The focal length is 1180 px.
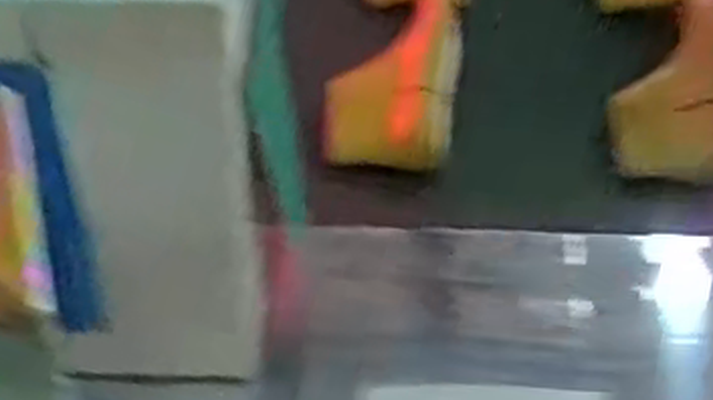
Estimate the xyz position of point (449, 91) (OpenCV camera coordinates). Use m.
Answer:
(0.082, -0.096, 1.051)

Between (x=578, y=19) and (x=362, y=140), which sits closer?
(x=362, y=140)

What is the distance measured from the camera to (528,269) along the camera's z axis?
97.5 centimetres

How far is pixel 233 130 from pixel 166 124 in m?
0.04

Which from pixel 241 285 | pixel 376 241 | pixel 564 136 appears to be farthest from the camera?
pixel 564 136

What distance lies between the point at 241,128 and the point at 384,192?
1.085 feet

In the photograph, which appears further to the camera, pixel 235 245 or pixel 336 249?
pixel 336 249

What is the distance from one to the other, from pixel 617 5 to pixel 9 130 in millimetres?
719

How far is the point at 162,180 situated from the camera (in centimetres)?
74.4

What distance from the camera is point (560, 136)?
109.8 cm

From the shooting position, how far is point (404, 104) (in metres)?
1.05

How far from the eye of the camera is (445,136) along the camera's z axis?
1054mm

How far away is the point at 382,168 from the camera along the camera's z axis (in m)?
1.04

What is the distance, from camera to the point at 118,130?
0.70 meters

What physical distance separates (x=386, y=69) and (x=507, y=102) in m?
0.13

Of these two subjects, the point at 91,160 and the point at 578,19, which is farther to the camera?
the point at 578,19

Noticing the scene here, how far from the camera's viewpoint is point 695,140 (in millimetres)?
1045

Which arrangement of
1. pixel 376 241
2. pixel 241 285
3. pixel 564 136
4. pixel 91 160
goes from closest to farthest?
pixel 91 160, pixel 241 285, pixel 376 241, pixel 564 136

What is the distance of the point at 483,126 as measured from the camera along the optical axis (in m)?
1.07

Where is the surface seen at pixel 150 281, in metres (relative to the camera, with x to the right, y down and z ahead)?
(-0.141, 0.056, 0.803)

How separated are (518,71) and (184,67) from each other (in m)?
0.53

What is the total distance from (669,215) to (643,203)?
2.5cm

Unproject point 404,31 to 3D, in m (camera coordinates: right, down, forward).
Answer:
(0.045, -0.157, 1.104)
